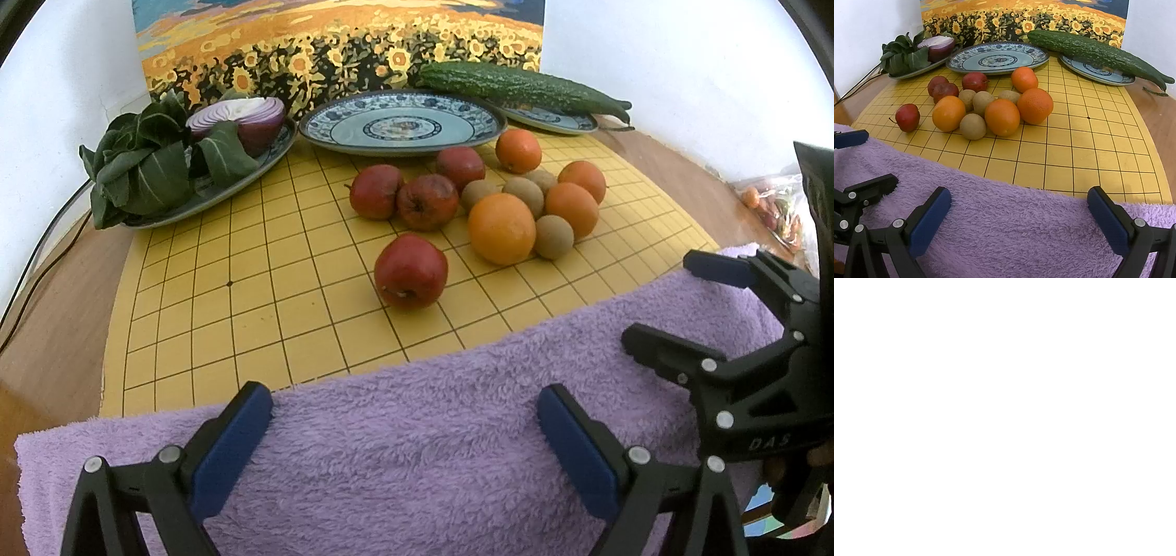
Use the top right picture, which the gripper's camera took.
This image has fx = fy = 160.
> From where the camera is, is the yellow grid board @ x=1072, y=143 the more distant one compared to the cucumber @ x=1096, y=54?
Nope.
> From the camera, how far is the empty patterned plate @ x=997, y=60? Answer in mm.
265 millimeters.
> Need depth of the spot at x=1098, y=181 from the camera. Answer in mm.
112 millimeters.
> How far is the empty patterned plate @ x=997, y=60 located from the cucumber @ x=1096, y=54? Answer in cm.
16.9 centimeters.
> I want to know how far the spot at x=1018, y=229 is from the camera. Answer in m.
0.091 meters.
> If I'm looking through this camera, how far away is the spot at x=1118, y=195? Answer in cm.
10.1 centimeters.
